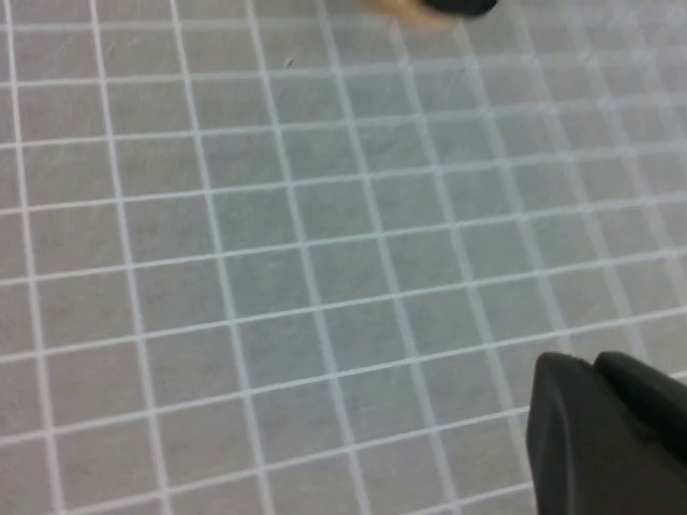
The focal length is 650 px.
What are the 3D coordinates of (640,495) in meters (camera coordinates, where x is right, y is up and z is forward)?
(0.030, -0.024, 0.067)

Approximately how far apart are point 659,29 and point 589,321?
0.752 ft

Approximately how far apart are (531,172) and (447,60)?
0.089m

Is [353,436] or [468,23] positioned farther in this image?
[468,23]

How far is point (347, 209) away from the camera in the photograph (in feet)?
1.173

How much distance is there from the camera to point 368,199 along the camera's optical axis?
0.362 metres

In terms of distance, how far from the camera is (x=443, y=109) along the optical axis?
1.295 ft

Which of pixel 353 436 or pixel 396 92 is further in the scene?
pixel 396 92

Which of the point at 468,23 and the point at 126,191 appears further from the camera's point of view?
the point at 468,23

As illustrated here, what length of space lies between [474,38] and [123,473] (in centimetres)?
32.5

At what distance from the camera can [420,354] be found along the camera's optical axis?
0.336 meters

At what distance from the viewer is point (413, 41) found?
410 millimetres

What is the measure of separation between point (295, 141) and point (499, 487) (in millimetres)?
211

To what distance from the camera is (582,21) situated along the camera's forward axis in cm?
44.2

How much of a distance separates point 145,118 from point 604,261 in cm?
26.9

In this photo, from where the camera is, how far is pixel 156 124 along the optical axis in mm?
354

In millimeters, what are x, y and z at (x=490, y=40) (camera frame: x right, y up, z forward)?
(93, 144, 422)

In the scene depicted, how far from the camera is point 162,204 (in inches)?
13.34

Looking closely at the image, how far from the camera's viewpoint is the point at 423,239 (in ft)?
1.180

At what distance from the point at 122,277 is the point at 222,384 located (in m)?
0.073

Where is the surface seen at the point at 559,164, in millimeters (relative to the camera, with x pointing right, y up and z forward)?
(129, 60, 394)
